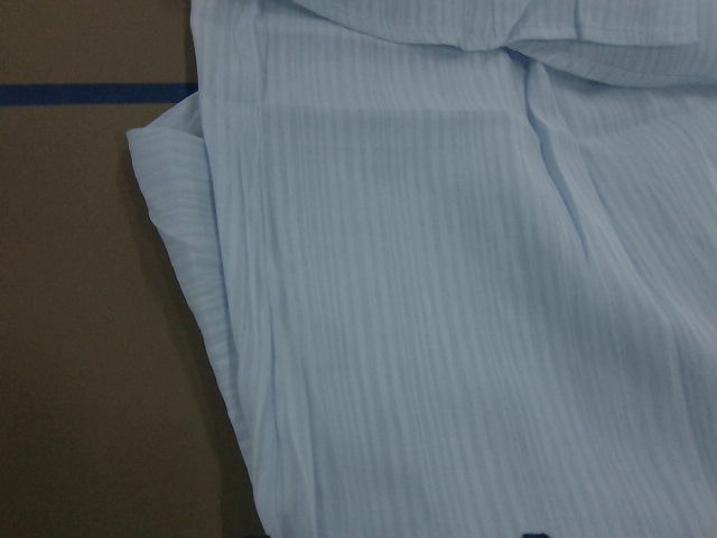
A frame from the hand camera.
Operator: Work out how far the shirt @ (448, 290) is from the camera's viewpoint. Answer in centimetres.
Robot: 21.4 centimetres.
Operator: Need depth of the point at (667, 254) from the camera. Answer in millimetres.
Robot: 238 millimetres.
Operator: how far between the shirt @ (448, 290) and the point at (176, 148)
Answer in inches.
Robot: 4.8 inches.
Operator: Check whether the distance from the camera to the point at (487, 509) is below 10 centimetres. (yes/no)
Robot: No.
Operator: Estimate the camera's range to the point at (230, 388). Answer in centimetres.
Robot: 18.2 centimetres.
